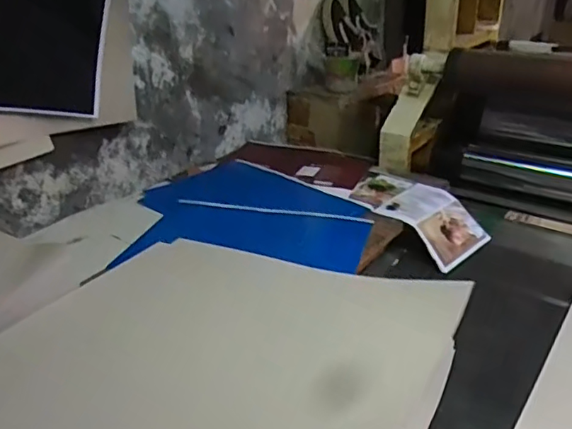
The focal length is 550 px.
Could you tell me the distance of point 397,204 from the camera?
1198 mm

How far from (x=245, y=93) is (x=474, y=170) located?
66.6cm

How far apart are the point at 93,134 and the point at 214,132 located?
16.11 inches

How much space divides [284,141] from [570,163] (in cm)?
82.7

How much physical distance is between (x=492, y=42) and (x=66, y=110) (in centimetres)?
125.2

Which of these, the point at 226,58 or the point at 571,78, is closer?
the point at 571,78

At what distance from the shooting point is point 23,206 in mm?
1115

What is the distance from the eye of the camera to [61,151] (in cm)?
115.2

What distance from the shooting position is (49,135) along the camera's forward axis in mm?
1107

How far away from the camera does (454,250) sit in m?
1.17

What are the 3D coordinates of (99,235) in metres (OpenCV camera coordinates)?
(-0.370, 0.041, 1.092)

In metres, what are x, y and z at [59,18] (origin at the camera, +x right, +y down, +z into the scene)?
(-0.419, -0.361, 1.014)

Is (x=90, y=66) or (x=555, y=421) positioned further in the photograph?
(x=90, y=66)

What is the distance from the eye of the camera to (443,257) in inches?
45.04

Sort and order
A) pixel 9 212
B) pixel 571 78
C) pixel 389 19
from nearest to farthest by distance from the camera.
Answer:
pixel 9 212 < pixel 571 78 < pixel 389 19

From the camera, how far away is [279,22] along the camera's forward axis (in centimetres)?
164.4

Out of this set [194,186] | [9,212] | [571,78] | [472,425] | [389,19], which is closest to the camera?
[472,425]

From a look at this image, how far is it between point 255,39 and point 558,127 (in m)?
0.82

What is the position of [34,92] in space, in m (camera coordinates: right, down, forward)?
(-0.465, -0.225, 1.014)

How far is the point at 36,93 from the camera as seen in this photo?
102.0 centimetres

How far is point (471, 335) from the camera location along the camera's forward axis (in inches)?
35.27

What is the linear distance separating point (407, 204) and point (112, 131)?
670 millimetres

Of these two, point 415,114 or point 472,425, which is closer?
point 472,425
